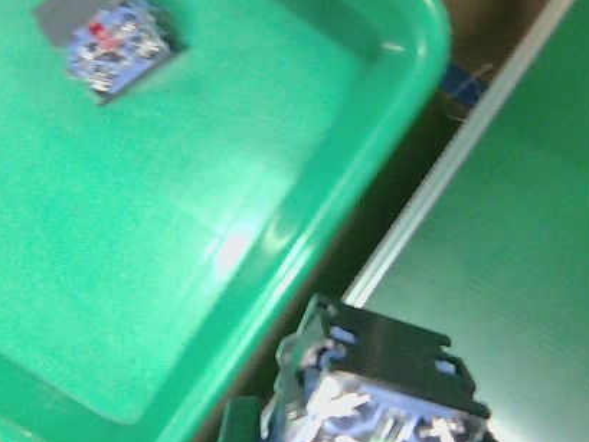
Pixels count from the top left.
**Question:** depth of the surface at (32, 425)
Answer in a sentence.
**Answer:** The distance between the lens and the surface at (32, 425) is 11.4 inches.

**Question:** Range to the surface at (370, 236)? Answer in a sentence.
**Answer:** The estimated depth of the surface at (370, 236) from the camera is 10.7 inches.

**Question:** I want the one farther from the camera, the surface at (156, 10) or the surface at (336, 326). Answer in a sentence.
**Answer:** For the surface at (156, 10) versus the surface at (336, 326), the deeper object is the surface at (156, 10).

